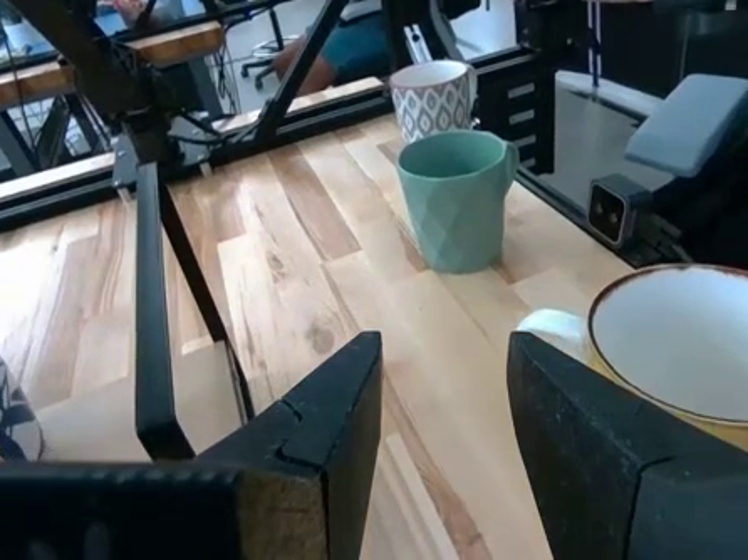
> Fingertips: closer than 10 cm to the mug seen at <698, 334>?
Nope
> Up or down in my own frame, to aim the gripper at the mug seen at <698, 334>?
Down
